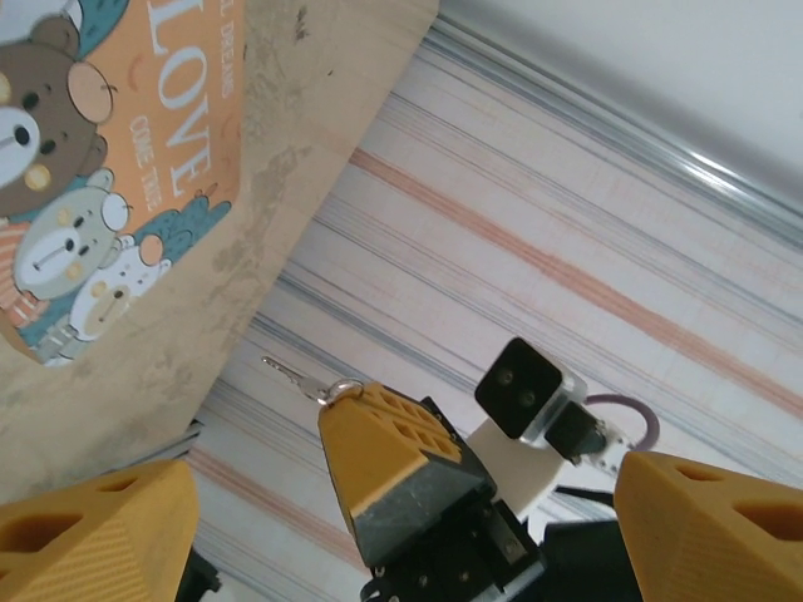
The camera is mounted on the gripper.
The side of the gripper that the cartoon box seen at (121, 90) is on is the left.
Measured in the wrist cam image, the cartoon box's vertical distance from the end effector's aim line is 64 millimeters up.
